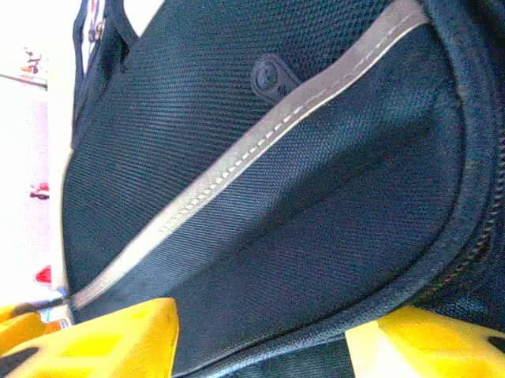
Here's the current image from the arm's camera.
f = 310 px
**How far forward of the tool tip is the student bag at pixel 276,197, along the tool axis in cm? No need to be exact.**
2 centimeters

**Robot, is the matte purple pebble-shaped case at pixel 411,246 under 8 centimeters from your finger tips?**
I'd need a view that shows the matte purple pebble-shaped case, and this one doesn't.

